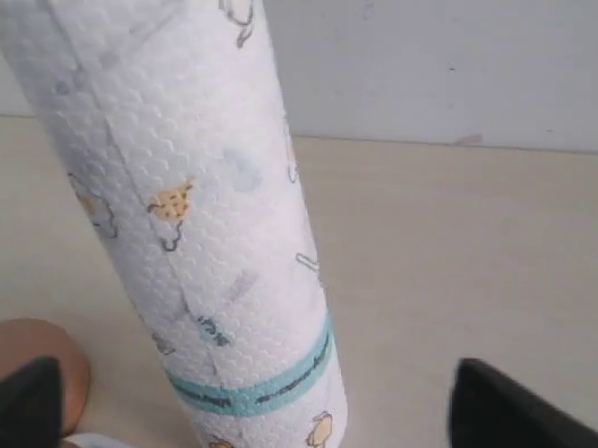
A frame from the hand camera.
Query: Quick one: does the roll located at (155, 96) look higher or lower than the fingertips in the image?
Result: Higher
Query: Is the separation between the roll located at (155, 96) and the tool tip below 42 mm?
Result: No
